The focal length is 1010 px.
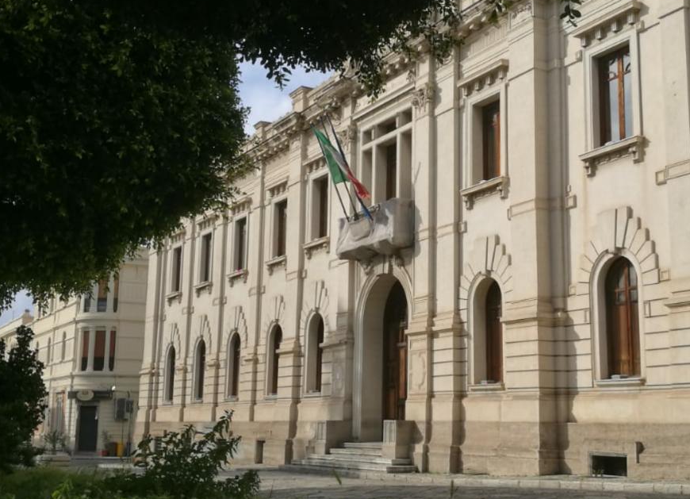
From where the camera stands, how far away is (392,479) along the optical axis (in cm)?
1947

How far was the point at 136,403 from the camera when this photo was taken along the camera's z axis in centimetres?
5191

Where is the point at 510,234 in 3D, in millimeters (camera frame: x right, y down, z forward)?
(3307, -302, 20035)

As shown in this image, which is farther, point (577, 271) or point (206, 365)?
point (206, 365)

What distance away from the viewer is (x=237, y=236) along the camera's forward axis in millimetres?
34238

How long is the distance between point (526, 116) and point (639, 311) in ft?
15.6

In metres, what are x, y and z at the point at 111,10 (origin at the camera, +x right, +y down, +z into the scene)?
(-1.98, -2.03, 8.62)

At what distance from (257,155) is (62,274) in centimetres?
1548

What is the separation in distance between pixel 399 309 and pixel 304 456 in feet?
14.6

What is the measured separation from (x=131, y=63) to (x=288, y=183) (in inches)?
664

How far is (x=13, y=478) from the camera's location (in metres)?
9.57

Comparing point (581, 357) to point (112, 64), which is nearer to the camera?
point (112, 64)

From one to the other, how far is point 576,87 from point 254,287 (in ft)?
49.8

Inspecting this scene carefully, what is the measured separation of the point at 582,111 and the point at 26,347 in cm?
1177

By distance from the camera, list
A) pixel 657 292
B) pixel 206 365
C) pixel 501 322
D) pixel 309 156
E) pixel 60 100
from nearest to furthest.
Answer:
pixel 60 100 → pixel 657 292 → pixel 501 322 → pixel 309 156 → pixel 206 365

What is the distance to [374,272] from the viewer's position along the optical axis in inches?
961

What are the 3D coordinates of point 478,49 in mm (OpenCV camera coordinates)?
(2899, -4331, 21683)

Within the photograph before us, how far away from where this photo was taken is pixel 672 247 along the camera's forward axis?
54.4 ft

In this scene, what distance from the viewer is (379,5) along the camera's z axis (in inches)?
330

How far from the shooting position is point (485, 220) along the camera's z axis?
2084 cm

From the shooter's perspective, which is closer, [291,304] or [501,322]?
[501,322]

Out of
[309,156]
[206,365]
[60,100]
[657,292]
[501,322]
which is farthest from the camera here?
[206,365]

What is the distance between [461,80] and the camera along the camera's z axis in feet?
72.5
